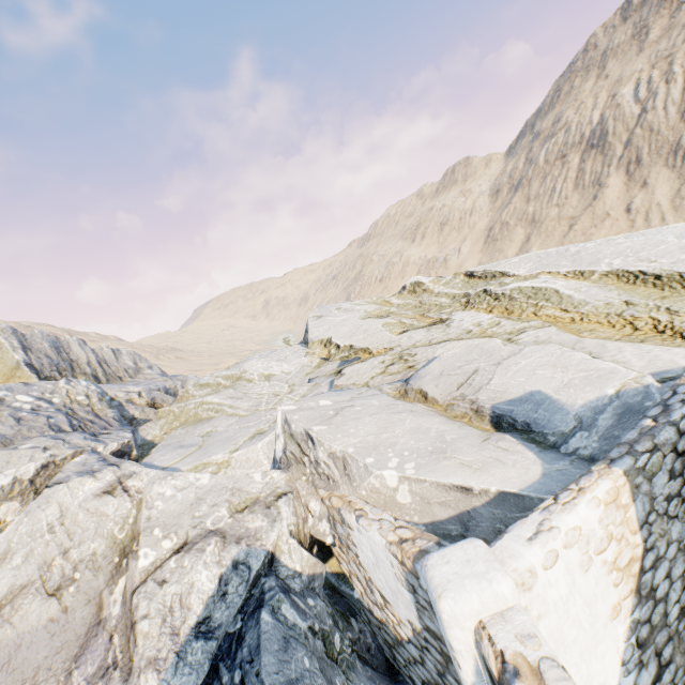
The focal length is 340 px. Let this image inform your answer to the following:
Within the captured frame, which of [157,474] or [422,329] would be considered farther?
[422,329]

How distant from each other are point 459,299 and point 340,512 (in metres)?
10.5

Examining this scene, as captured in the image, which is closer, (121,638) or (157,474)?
(121,638)

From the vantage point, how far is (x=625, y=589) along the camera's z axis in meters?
3.96

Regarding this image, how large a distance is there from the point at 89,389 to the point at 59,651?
11.1m

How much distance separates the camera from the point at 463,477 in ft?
17.3

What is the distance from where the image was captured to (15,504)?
23.8 feet

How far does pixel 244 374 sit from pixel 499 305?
34.6 feet

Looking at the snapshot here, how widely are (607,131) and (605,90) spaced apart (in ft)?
44.4

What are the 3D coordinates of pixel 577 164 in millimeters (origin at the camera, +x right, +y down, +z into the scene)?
(33332, -25284, 48594)

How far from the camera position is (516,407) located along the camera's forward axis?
21.3ft

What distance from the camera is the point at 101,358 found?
2286cm

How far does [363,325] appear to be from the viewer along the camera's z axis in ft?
46.8

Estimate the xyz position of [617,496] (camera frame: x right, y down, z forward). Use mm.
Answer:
(3238, 1811, 4039)

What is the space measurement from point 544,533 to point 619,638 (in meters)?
1.67

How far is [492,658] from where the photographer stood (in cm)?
264

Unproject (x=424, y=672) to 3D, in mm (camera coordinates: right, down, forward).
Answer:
(1143, 4609, 4781)

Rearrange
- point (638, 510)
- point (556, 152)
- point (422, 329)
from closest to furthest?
point (638, 510) < point (422, 329) < point (556, 152)

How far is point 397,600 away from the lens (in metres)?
4.68

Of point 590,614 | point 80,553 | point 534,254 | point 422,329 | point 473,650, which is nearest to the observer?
point 473,650

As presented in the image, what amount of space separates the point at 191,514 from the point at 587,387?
7413 millimetres

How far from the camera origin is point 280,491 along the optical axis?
640 centimetres

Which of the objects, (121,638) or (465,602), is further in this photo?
(121,638)
